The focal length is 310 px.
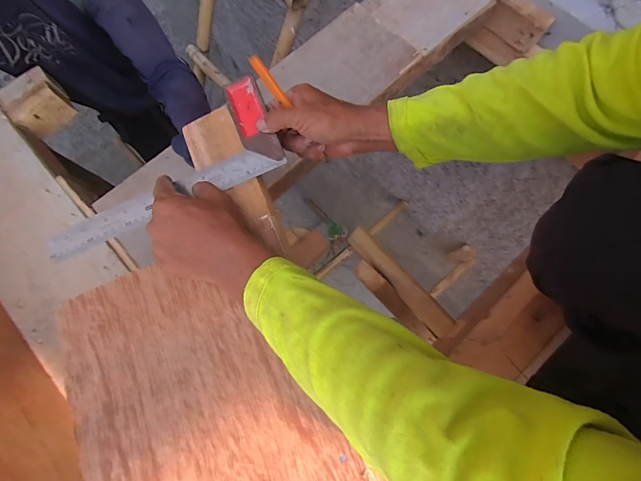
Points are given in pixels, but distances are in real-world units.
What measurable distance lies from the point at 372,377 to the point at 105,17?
745 mm

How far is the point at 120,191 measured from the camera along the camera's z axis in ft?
1.977

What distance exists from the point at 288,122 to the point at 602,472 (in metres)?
0.336

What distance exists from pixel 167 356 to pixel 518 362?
15.09 inches

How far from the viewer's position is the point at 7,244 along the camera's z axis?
59.9 cm

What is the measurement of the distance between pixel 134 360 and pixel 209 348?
82 mm

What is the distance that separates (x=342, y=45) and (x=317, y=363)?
26.87 inches

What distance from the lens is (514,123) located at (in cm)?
28.5

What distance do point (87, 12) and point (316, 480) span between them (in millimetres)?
809

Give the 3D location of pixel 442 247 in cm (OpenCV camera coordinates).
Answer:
(81.2, 4.8, 207.2)

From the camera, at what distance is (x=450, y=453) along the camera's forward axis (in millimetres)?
149

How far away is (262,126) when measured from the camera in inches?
13.70

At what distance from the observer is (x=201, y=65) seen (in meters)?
1.417

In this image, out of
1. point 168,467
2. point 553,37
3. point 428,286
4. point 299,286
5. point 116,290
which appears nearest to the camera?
point 299,286

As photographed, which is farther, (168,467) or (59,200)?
(59,200)

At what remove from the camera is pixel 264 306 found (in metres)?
0.247

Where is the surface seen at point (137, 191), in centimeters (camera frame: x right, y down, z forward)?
(-35.9, -9.5, 60.8)

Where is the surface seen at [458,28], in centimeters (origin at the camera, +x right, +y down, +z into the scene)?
(30.6, -47.2, 69.1)

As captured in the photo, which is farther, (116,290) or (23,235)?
(23,235)

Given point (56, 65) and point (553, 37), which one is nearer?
point (56, 65)

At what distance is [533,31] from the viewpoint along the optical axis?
728 mm

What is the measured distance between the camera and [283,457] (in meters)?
0.283

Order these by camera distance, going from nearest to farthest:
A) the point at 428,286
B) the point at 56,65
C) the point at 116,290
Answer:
the point at 116,290, the point at 56,65, the point at 428,286
